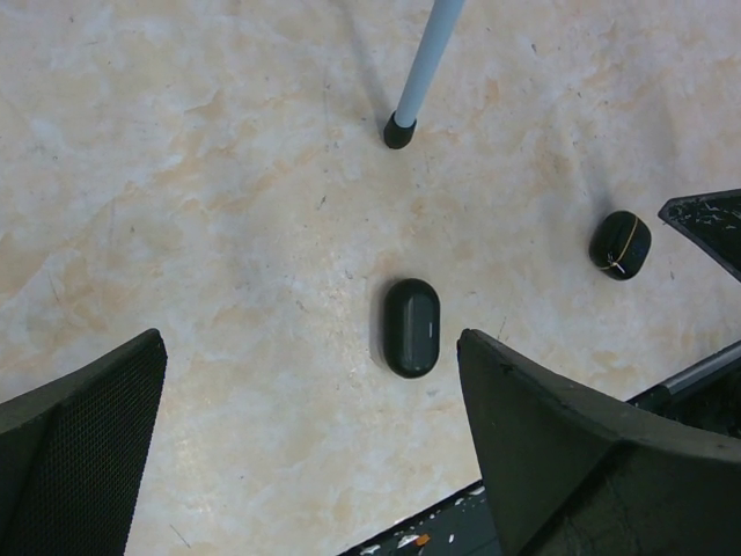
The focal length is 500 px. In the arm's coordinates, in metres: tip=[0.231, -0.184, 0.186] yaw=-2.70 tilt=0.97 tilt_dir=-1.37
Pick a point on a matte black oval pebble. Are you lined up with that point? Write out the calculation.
Matte black oval pebble: pixel (411, 304)
Where the gripper would land if lowered straight down: (221, 325)
Gap right in the image ≈ 0.121 m
Gap up in the image ≈ 0.015 m
Image right, in the arm's axes = (cos(yaw), sin(yaw)) = (cos(-2.70), sin(-2.70)) = (-0.904, -0.427)
Image up, in the arm's axes = (-sin(yaw), cos(yaw)) = (0.427, -0.904)
Move = gap right × image right + gap up × image up = 0.121 × (-0.904, -0.427) + 0.015 × (0.427, -0.904) = (-0.103, -0.065) m
New position = tip + move = (0.231, -0.184) + (-0.103, -0.065) = (0.128, -0.249) m
Distance to move = √((-0.103)² + (-0.065)²) = 0.122 m
Lined up (within 0.02 m)? 0.122 ≥ 0.02, so no
